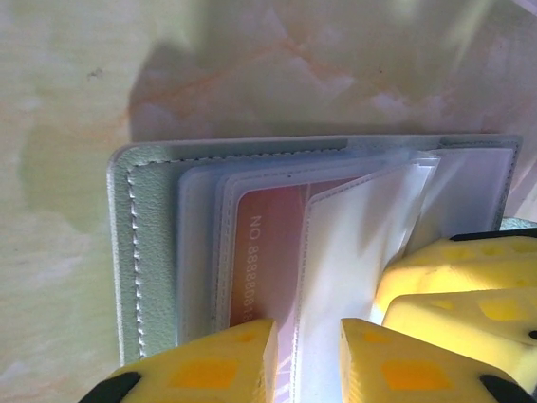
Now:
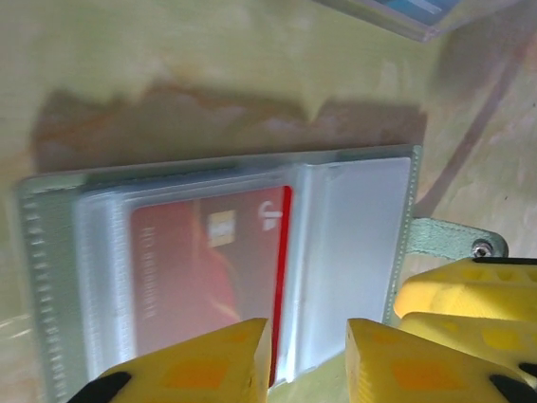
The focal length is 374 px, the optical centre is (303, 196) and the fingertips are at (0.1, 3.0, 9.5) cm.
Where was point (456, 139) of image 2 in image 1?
out of view
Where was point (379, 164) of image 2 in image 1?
[482, 154]
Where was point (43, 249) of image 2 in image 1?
[138, 236]
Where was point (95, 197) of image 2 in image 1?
[200, 175]
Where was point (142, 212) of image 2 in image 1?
[252, 197]
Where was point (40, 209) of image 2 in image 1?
[138, 185]
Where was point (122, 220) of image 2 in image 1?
[230, 205]
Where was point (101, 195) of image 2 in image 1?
[207, 173]
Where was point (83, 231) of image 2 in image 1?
[184, 217]
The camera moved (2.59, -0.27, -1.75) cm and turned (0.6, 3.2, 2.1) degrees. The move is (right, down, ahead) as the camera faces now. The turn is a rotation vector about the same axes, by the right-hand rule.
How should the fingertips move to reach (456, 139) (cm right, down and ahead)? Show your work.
In image 1: out of view, so can't triangulate
Depth by eye ≈ 21.2 cm
Right of the camera = (x − centre x) × depth / focal length = (456 − 303) × 21.2 / 374 = 8.7 cm
Down from the camera = (y − centre y) × depth / focal length = (139 − 196) × 21.2 / 374 = -3.2 cm
Offset = (right, down, depth) − fingertips = (8.7, -3.2, 21.2) − (0.1, 3.0, 9.5) = (8.6, -6.2, 11.7) cm
Is that point where the fingertips would close? no
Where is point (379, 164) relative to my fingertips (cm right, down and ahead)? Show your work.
In image 1: (482, 154)
Lens distortion: small
Corrected for the turn = (482, 154) rotated by (-0.6, -3.2, -2.1) degrees = (455, 153)
Shift in x = 455 − 379 = 76 px
Pixels from centre = 455 − 303 = 152 px
Depth = (focal length × move right − pixels from centre × move ahead) / shift = (374 × 2.59 − 152 × (-1.75)) / 76 = (968.66 − (-266)) / 76 = 1234.66 / 76 = 16.2 cm
Right of the camera = (x − centre x) × depth / focal length = (379 − 303) × 16.2 / 374 = 3.3 cm
Down from the camera = (y − centre y) × depth / focal length = (164 − 196) × 16.2 / 374 = -1.4 cm
Offset = (right, down, depth) − fingertips = (3.3, -1.4, 16.2) − (0.1, 3.0, 9.5) = (3.2, -4.4, 6.7) cm
Is that point where the fingertips would close? no
